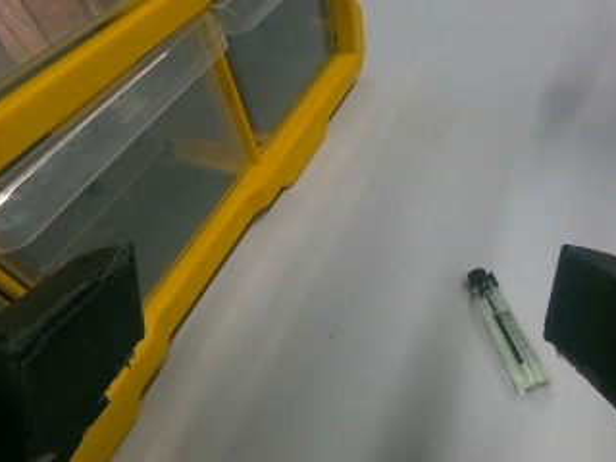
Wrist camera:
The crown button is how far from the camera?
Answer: No crown button in view, so I can't say.
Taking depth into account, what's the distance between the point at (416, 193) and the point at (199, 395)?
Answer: Between the point at (416, 193) and the point at (199, 395), the distance is 0.148 meters.
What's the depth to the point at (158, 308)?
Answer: Along the camera's viewing axis, the point at (158, 308) is 0.178 meters out.
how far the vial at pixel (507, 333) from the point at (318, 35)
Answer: From the vial at pixel (507, 333) to the point at (318, 35) it is 0.206 meters.
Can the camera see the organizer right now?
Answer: Yes.
